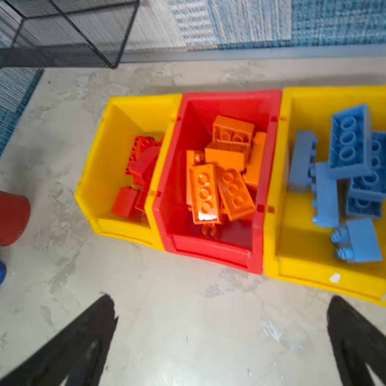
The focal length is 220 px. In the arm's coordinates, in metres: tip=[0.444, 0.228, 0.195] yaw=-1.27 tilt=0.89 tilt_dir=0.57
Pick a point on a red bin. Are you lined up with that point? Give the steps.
Red bin: at (217, 256)
Going straight down, the gripper lands at: (268, 296)
Error right in the image ≈ -0.051 m
Error up in the image ≈ 0.039 m
Image right, in the arm's axes = (cos(yaw), sin(yaw)) = (cos(-1.27), sin(-1.27)) = (0.296, -0.955)
Image up, in the arm's axes = (-sin(yaw), cos(yaw)) = (0.955, 0.296)
Move = error right · image right + error up · image up = -0.051 · (0.296, -0.955) + 0.039 · (0.955, 0.296) = (0.022, 0.060) m
Target = tip + move = (0.444, 0.228) + (0.022, 0.060) = (0.466, 0.288) m
Length of the move = √(0.022² + 0.060²) = 0.064 m
Lined up (within 0.02 m)? 0.064 ≥ 0.02, so no
